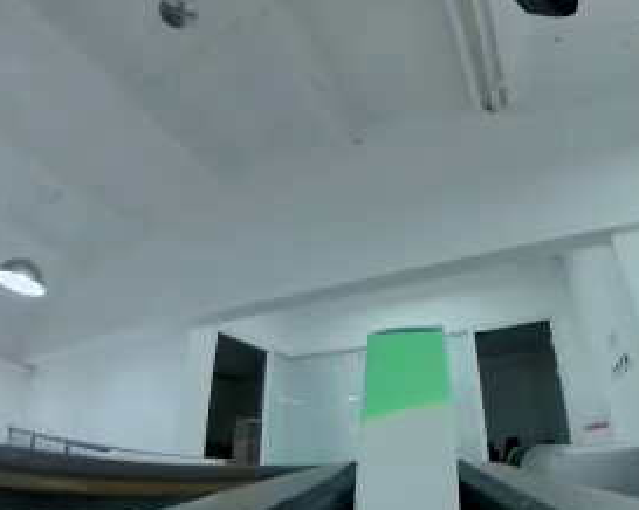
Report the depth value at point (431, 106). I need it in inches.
Seen from the camera, point (431, 106) lies at a depth of 117.7in.
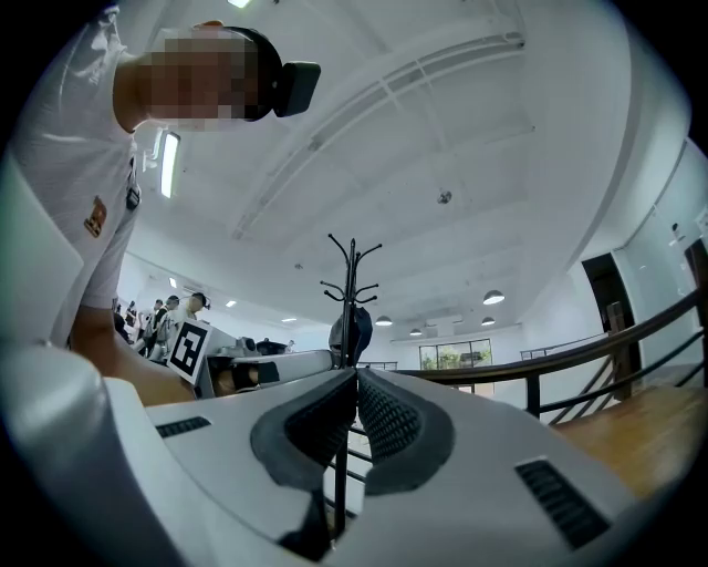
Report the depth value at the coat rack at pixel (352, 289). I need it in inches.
Seen from the camera, the coat rack at pixel (352, 289) lies at a depth of 34.9in.
